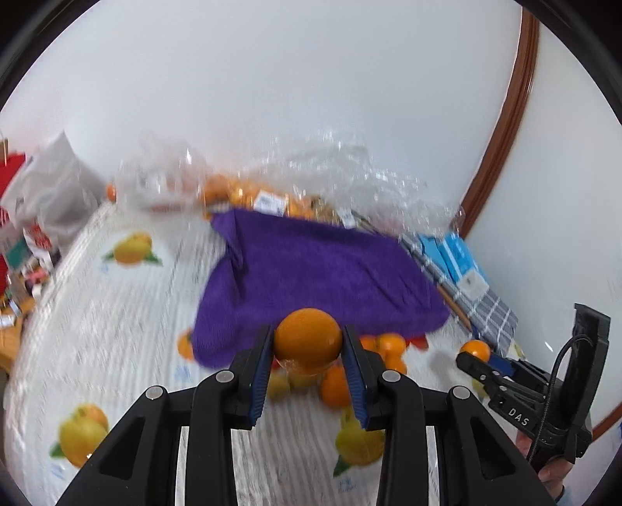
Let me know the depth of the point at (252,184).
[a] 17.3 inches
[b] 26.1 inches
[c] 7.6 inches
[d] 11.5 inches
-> [a] 17.3 inches
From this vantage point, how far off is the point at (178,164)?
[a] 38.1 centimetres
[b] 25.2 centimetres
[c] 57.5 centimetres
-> [b] 25.2 centimetres
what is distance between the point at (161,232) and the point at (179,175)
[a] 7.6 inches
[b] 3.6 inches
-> [b] 3.6 inches
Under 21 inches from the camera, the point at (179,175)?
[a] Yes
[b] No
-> [a] Yes
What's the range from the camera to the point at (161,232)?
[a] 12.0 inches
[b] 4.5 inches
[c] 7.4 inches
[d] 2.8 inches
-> [a] 12.0 inches
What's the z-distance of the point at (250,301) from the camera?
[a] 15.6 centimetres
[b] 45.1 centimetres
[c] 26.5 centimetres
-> [c] 26.5 centimetres
